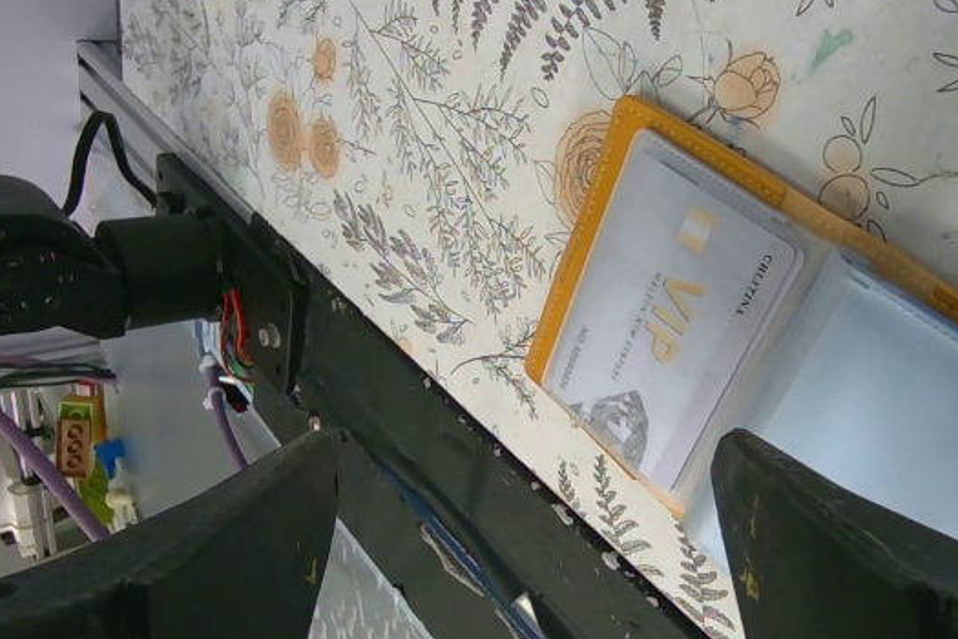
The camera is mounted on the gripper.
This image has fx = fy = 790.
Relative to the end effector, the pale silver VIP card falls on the right.
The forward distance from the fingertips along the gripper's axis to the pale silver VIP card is 70 millimetres.
